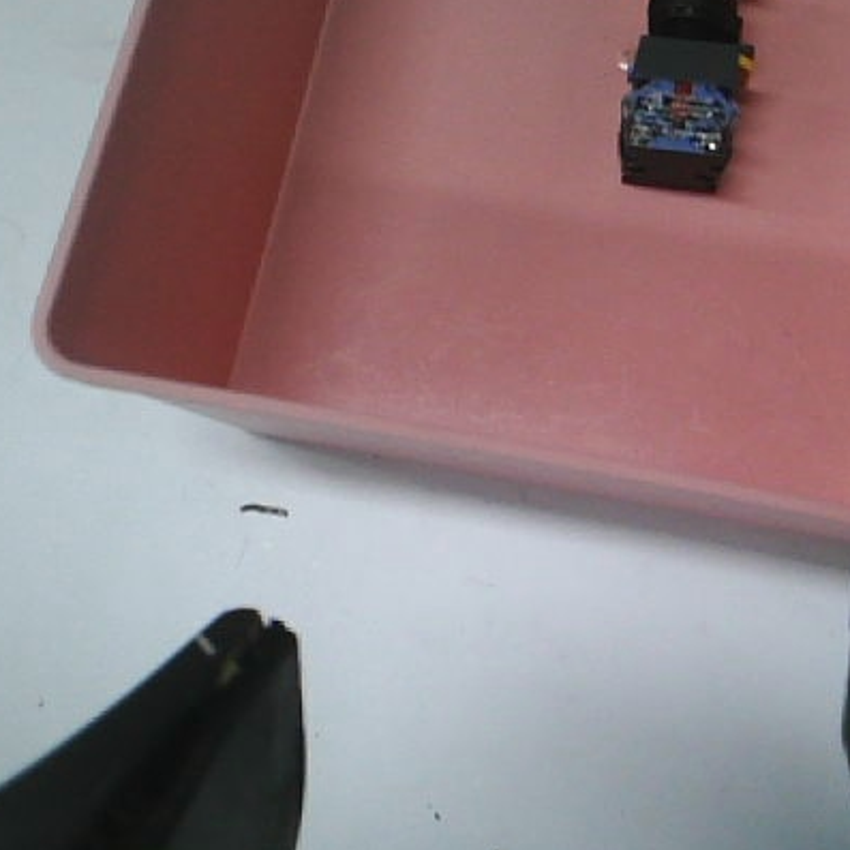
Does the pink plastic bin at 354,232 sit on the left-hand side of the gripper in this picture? Yes.
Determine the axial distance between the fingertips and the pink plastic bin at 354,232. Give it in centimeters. 25.6 centimeters.
